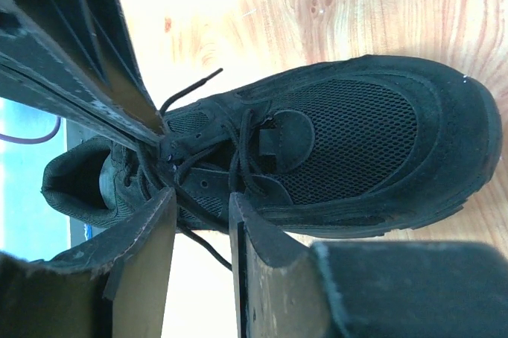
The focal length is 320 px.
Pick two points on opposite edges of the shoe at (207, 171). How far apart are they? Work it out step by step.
Actual size ~ 25.9 cm
Endpoints: (46, 197), (500, 125)
Size in the image = sqrt((500 - 46)**2 + (197 - 125)**2) = 460 px
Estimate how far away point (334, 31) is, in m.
0.211
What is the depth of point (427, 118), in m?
0.120
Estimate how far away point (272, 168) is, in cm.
15.2
